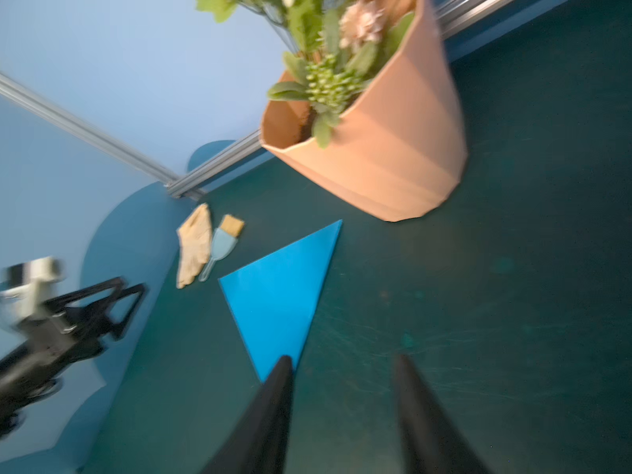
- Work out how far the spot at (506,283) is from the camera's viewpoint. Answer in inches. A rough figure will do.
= 9
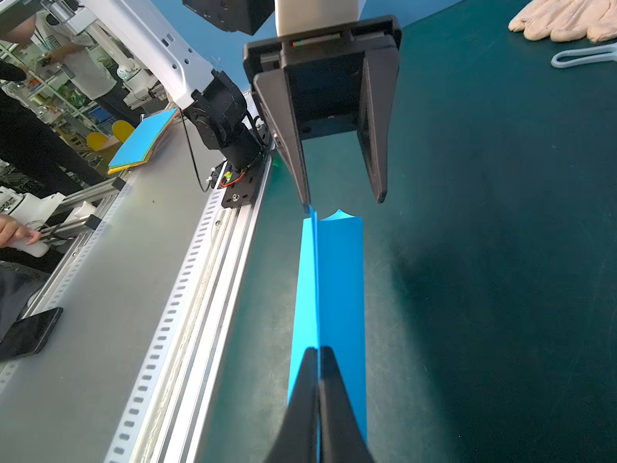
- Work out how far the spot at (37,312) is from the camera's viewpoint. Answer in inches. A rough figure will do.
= 23
